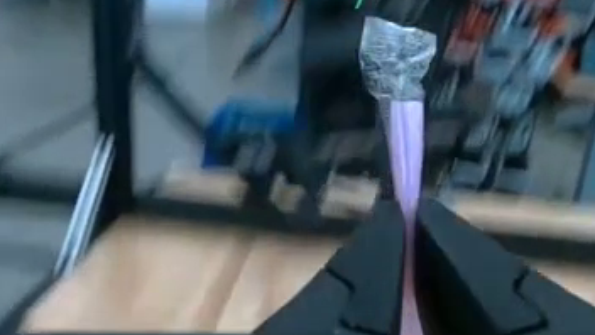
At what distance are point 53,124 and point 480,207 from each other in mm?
3040

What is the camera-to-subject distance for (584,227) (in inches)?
28.96

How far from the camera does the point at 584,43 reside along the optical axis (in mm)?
2093

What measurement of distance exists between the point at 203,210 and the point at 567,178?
2684 millimetres

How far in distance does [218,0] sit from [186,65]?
1.281 metres

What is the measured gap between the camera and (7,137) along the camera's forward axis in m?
3.062

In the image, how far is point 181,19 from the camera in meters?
5.182

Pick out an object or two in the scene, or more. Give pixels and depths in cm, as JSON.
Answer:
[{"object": "pink utensil", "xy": [401, 158], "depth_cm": 10.7}]

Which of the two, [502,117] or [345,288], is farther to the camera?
[502,117]

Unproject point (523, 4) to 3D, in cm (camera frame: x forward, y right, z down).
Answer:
(206.0, 89.7, -64.7)

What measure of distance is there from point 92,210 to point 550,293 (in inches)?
26.69

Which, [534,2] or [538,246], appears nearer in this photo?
[538,246]

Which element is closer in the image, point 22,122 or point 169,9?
point 22,122

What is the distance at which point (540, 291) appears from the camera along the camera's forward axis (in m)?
0.065

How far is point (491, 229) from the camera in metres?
0.720

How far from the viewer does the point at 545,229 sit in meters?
0.726

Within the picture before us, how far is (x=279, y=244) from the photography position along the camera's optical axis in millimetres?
709

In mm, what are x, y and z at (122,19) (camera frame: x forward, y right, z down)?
(650, -203, -174)
